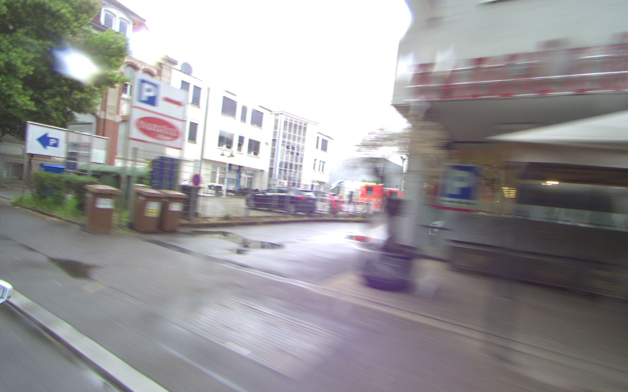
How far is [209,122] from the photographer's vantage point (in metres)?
30.2

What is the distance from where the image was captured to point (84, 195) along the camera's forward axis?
821 centimetres

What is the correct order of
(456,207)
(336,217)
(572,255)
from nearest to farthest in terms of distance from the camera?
(572,255)
(456,207)
(336,217)

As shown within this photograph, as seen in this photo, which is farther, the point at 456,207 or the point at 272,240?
the point at 272,240

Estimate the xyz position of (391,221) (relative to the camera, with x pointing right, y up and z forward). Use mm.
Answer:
(1251, -266, 5295)

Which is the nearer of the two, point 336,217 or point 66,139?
point 66,139

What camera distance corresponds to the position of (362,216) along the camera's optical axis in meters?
22.5

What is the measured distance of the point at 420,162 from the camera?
4.72 meters

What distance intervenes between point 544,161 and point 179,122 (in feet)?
29.0

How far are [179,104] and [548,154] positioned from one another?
29.4 feet

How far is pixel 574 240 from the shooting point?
6530 mm

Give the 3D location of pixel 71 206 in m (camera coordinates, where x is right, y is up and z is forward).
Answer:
(-6.66, -0.05, 8.81)

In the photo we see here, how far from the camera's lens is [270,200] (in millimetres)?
13363

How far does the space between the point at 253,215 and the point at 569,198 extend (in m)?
10.7

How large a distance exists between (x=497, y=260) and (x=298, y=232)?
22.0 feet

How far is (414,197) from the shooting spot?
600 centimetres

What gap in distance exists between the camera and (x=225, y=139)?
32.2 m

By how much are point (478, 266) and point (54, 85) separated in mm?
18072

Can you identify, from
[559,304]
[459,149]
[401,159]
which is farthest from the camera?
[459,149]

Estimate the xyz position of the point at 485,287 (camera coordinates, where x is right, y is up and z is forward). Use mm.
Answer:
(3125, -1470, 5915)

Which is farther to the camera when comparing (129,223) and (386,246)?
(129,223)

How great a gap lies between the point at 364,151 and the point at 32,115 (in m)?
16.4

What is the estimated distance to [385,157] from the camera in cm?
514
